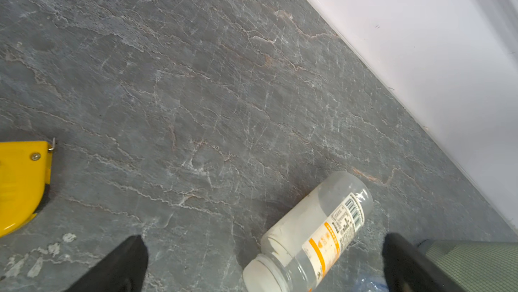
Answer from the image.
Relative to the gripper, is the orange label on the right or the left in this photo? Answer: right
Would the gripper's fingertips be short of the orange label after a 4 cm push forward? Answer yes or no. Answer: yes
